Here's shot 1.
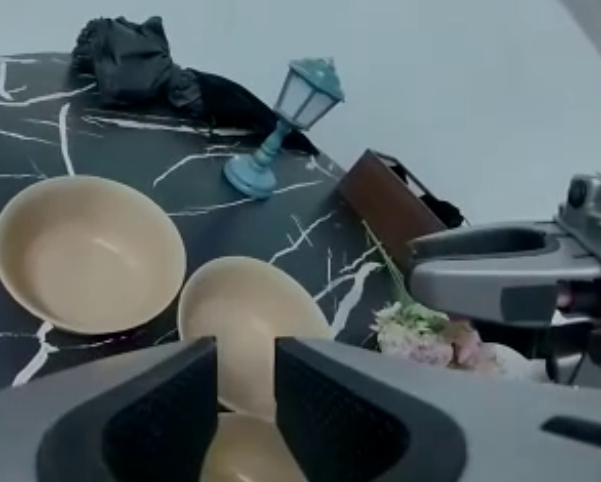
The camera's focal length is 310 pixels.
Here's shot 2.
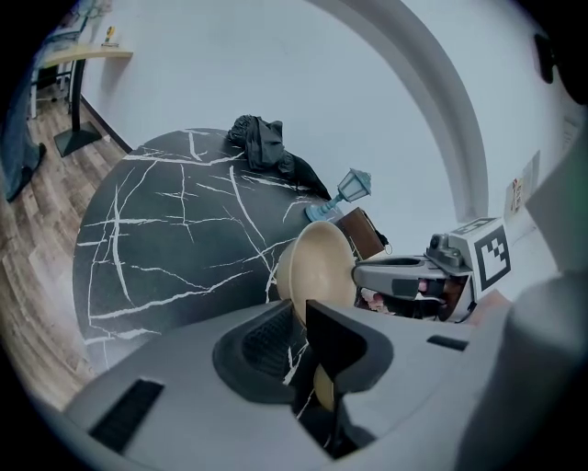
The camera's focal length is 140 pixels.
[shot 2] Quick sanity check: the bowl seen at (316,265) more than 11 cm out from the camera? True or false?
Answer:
true
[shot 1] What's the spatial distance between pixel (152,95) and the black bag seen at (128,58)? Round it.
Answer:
6 cm
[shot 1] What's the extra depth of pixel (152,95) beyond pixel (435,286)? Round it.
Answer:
20 cm
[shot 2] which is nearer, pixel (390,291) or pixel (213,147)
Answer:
pixel (390,291)
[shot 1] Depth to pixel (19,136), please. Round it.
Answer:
21 cm
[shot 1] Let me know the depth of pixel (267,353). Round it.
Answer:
24 cm
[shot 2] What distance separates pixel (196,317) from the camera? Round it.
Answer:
10 cm
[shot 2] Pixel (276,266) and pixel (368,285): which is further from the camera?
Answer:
pixel (276,266)
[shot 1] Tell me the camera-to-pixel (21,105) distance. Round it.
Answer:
23 cm
